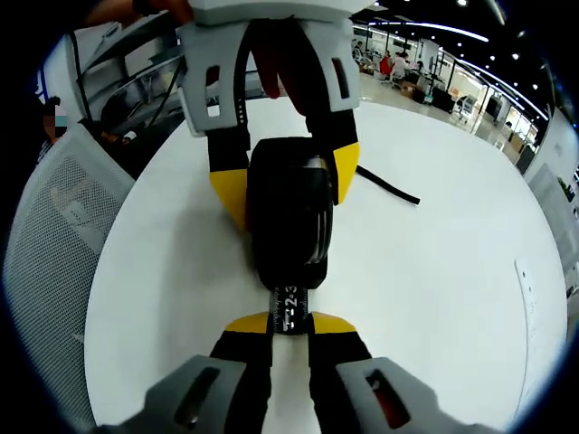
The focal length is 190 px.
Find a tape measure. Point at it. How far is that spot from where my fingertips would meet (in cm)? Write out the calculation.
Where the fingertips would meet: pixel (298, 311), depth ≈ 12.5 cm
Tape measure: pixel (288, 309), depth ≈ 11.4 cm
Ahead = object depth − fingertip depth = 11.4 − 12.5 = -1.1 cm
Right of the fingertips ≈ -0.7 cm
Down from the fingertips ≈ -0.7 cm
Distance = √(ahead² + right² + down²) = √((-1.1)² + (-0.7)² + (-0.7)²) = 1.5 cm
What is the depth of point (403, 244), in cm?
15.7
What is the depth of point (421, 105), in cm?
268.7
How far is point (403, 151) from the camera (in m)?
0.250
